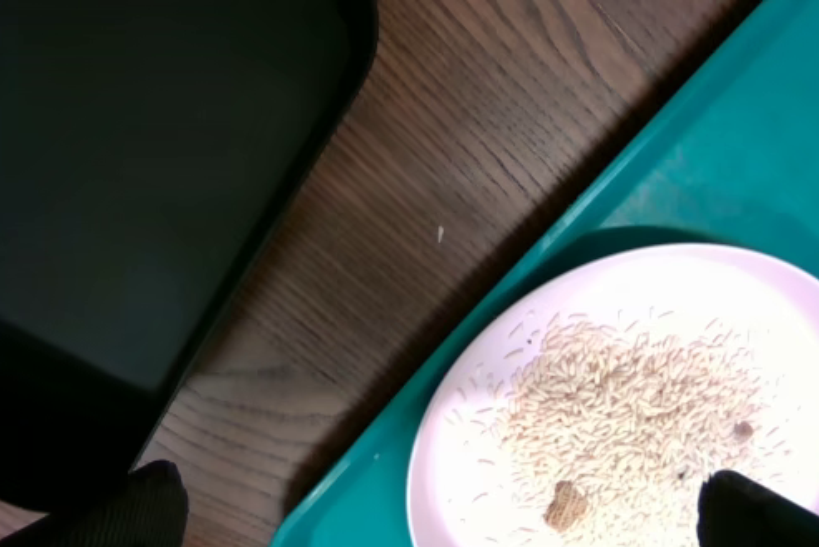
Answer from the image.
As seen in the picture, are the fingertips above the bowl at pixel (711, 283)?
No.
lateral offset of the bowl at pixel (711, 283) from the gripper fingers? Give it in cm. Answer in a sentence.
To line the gripper up with the bowl at pixel (711, 283), it needs to move 9.4 cm right.
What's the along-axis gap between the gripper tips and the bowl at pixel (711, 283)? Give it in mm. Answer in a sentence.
Along where the gripper points, the separation between its tips and the bowl at pixel (711, 283) is 103 mm.
